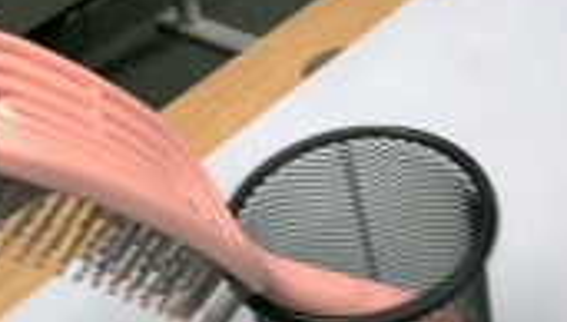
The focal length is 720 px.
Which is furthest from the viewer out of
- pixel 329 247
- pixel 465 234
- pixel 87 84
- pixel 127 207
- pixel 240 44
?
pixel 240 44

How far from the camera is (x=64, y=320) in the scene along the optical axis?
36.6cm

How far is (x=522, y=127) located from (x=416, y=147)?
162 mm

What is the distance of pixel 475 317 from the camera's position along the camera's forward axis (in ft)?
0.755

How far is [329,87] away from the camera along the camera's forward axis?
18.48 inches

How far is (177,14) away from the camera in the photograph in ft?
6.358

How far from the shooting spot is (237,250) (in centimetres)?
19.0

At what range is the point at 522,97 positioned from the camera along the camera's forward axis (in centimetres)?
41.6

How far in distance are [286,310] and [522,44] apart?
12.04 inches

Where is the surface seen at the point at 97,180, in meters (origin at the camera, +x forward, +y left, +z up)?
(0.154, 0.040, -0.004)

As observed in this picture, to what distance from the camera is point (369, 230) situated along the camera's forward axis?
297 mm

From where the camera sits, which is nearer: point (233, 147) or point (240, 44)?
point (233, 147)

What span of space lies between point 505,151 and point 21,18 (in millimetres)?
1567

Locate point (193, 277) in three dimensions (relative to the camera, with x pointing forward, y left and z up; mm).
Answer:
(193, 24, -31)

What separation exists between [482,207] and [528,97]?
0.212 metres

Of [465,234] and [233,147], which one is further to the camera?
[233,147]

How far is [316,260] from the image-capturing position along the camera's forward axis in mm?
294

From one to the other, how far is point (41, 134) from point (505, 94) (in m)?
0.316

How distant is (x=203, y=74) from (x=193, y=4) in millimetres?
232

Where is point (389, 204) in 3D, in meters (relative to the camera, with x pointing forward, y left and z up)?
(0.284, -0.041, -0.016)

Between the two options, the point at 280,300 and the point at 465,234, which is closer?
the point at 280,300

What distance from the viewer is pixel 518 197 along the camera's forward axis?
0.358 meters

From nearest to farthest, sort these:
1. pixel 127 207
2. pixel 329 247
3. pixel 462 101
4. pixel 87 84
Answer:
pixel 127 207 < pixel 87 84 < pixel 329 247 < pixel 462 101
